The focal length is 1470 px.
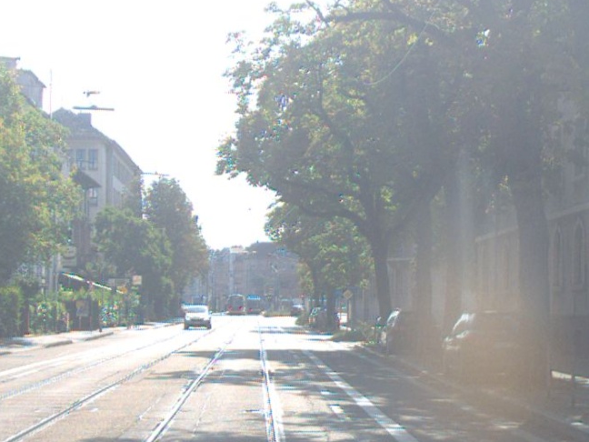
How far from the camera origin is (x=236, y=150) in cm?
5632

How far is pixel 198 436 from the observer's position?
16940 millimetres

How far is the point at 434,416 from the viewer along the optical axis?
20.9m

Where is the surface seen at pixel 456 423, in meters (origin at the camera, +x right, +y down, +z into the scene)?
(2.23, 2.63, 19.96)

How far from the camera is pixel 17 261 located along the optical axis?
60056 millimetres

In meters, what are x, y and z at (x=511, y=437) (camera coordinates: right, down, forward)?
(2.67, 2.55, 17.94)

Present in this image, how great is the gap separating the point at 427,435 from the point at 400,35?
14.7m

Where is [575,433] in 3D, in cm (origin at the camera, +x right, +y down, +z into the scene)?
(364, 262, 1883)

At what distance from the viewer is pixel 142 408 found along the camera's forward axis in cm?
2165

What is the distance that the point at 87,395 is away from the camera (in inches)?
985

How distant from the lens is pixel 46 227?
214 feet

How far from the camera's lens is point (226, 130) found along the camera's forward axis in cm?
5648

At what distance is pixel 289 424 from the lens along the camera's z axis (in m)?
19.2
